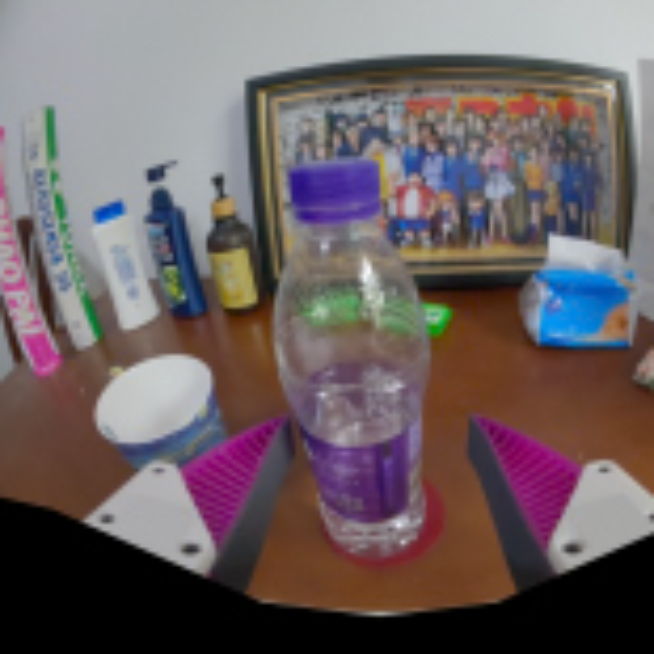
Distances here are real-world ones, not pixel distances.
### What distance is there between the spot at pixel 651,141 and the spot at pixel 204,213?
About 739 millimetres.

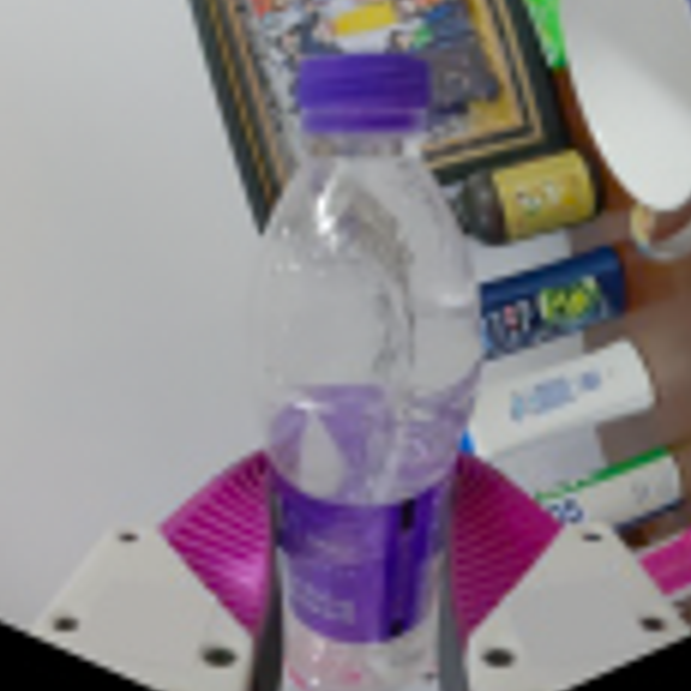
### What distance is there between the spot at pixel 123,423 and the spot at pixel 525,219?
About 637 millimetres.

